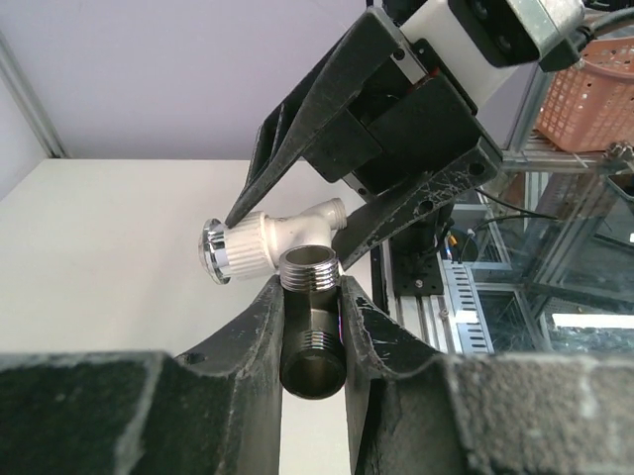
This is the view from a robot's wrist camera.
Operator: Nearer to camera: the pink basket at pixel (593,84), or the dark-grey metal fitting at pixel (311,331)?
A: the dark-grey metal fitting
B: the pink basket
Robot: A: the dark-grey metal fitting
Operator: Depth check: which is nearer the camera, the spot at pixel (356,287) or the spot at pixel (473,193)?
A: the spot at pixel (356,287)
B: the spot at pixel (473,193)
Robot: A: the spot at pixel (356,287)
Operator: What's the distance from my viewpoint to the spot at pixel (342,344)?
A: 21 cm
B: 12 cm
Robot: B: 12 cm
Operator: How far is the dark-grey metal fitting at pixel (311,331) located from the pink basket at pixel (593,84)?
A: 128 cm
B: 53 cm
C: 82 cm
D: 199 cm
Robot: C: 82 cm
